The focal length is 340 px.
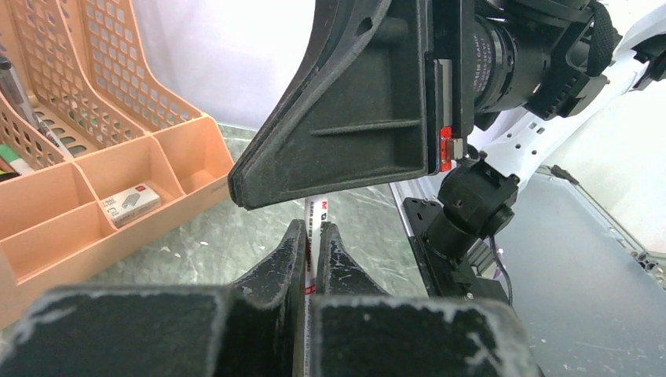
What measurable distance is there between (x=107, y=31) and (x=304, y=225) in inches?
19.52

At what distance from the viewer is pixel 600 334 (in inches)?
18.34

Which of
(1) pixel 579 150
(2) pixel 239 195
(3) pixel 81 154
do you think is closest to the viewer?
(2) pixel 239 195

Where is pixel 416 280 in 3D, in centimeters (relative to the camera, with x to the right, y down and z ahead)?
(11.1, 11.9, 44.5)

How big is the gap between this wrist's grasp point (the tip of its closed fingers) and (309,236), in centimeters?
2.5

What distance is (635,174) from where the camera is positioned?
121.7cm

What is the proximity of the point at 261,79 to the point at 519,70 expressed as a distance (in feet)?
1.575

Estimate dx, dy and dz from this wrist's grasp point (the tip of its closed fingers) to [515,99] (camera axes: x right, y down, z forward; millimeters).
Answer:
(118, -73, 55)

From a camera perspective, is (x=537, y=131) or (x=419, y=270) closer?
(x=537, y=131)

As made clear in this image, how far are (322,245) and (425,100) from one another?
0.075 metres

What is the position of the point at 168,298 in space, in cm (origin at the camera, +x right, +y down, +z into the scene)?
(-1.7, 1.1, 3.4)

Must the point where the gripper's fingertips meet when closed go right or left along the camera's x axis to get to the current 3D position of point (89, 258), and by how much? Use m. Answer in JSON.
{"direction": "left", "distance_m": 0.216}

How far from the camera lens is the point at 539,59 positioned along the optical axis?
20.3 centimetres

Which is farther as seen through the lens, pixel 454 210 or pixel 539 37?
pixel 454 210

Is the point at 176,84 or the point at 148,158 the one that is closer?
the point at 148,158

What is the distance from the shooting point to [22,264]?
0.286 meters

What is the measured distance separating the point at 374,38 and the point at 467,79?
1.81 inches

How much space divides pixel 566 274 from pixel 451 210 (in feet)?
0.918

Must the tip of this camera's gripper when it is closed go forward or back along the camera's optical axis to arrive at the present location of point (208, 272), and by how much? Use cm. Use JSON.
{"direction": "forward", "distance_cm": 21.5}

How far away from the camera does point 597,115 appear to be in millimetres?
997

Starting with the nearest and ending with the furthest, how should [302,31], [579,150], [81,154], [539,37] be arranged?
[539,37]
[81,154]
[302,31]
[579,150]

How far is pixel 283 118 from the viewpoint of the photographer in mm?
127

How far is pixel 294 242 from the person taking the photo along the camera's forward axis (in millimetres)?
114

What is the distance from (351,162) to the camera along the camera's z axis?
138 mm

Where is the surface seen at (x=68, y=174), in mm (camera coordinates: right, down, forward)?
(-242, -15, 308)

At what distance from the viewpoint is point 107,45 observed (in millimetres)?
472

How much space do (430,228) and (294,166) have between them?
0.397m
